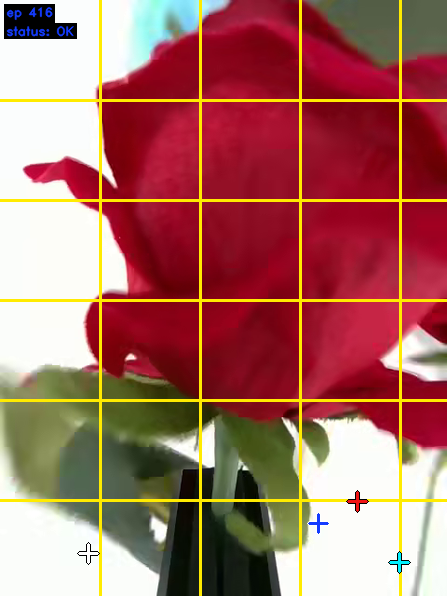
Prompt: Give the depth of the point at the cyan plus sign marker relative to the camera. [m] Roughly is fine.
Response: 0.22 m

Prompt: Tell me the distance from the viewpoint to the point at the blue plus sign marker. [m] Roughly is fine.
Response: 0.20 m

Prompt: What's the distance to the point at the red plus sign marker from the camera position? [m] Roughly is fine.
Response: 0.20 m

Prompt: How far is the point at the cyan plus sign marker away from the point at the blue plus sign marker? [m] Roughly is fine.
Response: 0.07 m

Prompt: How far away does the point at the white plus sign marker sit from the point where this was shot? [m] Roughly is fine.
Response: 0.17 m

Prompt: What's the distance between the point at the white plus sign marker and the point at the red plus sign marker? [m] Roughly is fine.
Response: 0.14 m

